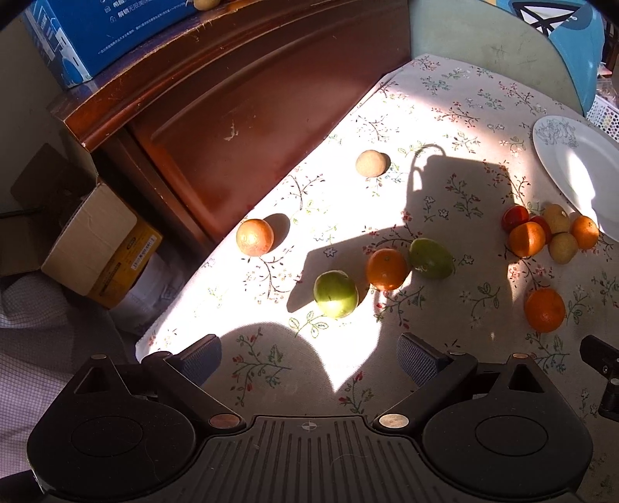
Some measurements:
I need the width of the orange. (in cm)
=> Approx. 3.0 cm
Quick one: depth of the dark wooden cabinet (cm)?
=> Approx. 20.3 cm
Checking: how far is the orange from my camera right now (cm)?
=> Approx. 19.3 cm
